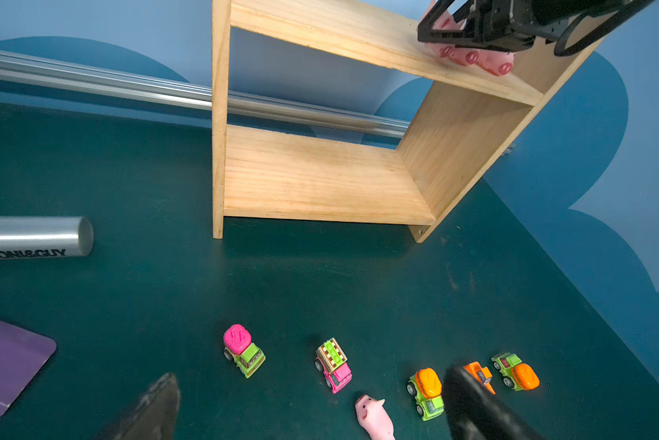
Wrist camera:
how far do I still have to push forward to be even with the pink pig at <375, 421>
about 11 centimetres
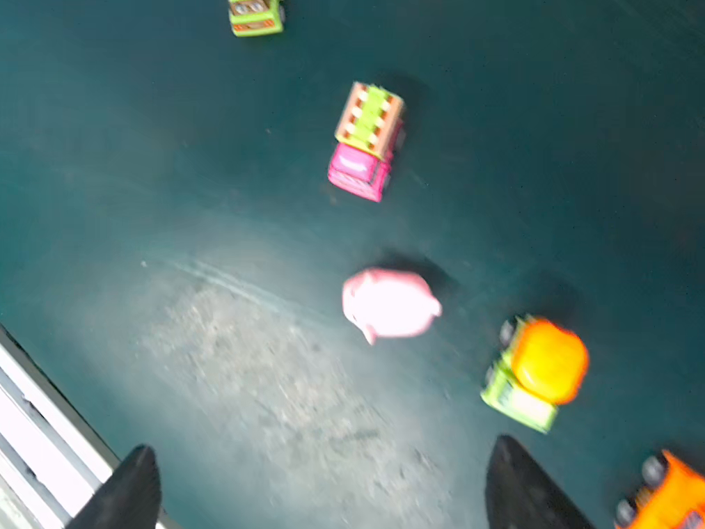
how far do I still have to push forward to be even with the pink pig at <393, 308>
about 12 centimetres
